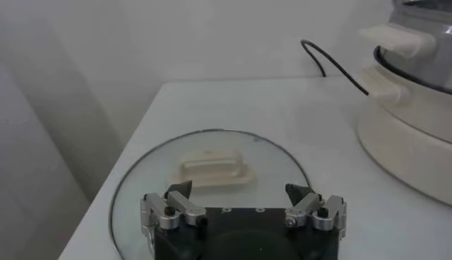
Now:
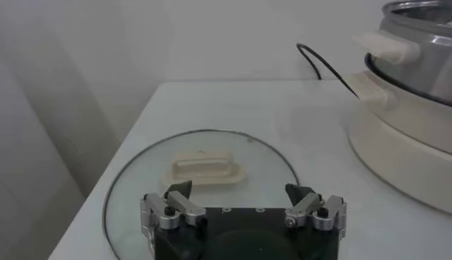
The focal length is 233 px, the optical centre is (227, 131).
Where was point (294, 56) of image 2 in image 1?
[298, 54]
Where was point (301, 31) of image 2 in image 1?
[305, 28]
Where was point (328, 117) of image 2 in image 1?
[335, 115]
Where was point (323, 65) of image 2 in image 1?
[328, 61]
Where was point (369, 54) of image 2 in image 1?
[378, 48]
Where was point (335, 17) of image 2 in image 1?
[340, 13]
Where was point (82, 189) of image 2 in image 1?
[86, 193]
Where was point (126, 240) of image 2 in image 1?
[133, 243]
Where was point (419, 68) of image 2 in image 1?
[433, 60]
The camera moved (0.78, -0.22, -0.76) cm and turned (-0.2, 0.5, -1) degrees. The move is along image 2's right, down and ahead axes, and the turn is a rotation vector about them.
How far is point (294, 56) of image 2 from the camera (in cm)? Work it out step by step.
Same point in image 1: (298, 54)
Lens distortion: small
With the camera's turn undone = (298, 54) rotated by (0.2, -0.5, 1) degrees = (297, 55)
Disparity in x = 297 - 294 = 3 px, too small to triangulate
Estimated depth ≈ 61.8 cm
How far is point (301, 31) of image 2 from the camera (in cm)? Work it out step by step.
Same point in image 1: (305, 28)
Lens distortion: small
With the camera's turn undone = (305, 28) rotated by (0.2, -0.5, 1) degrees = (305, 29)
Disparity in x = 305 - 301 = 4 px, too small to triangulate
Estimated depth ≈ 58.0 cm
